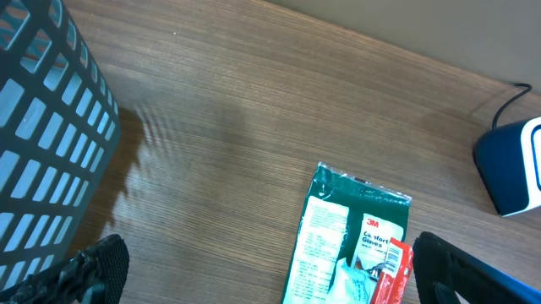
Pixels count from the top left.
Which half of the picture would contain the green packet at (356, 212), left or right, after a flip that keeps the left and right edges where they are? right
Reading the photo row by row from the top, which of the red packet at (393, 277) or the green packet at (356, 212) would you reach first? the green packet
